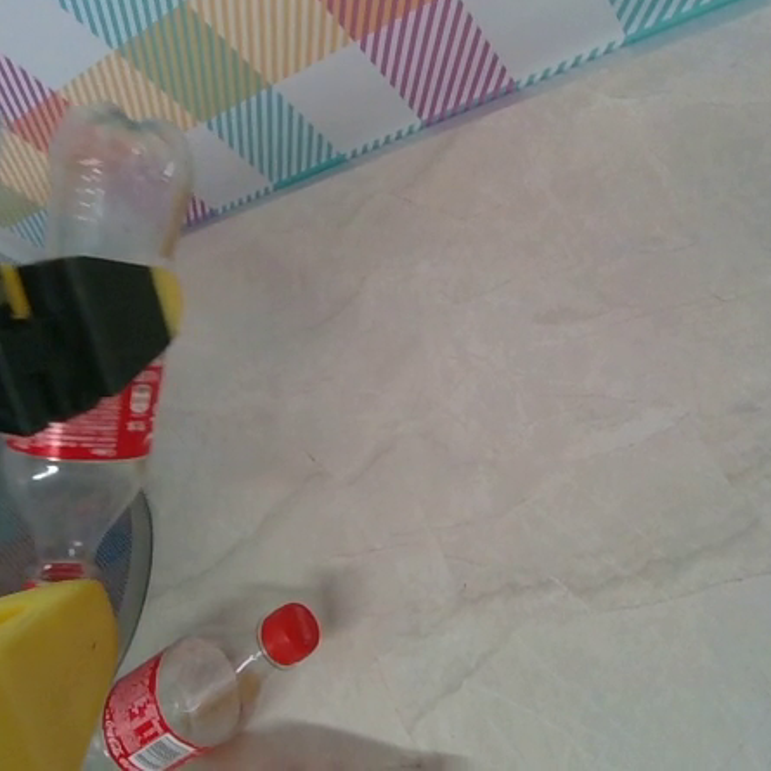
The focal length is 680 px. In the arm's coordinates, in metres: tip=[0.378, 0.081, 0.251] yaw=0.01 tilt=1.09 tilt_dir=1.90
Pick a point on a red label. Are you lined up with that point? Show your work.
Red label: at (116, 428)
Spot straight below the gripper: (764, 707)
Offset right in the picture ≈ -0.228 m
Offset up in the picture ≈ 0.116 m
Picture right, in the arm's axes = (cos(yaw), sin(yaw)) = (cos(0.01), sin(0.01)) = (1.000, 0.010)
Picture up, in the arm's axes = (-sin(yaw), cos(yaw)) = (-0.010, 1.000)
Move = offset right × picture right + offset up × picture up = -0.228 × (1.000, 0.010) + 0.116 × (-0.010, 1.000) = (-0.229, 0.114) m
Goal = tip + move = (0.378, 0.081) + (-0.229, 0.114) = (0.149, 0.195) m
Distance to move = √((-0.229)² + 0.114²) = 0.256 m
Lined up (within 0.02 m)? 0.256 ≥ 0.02, so no
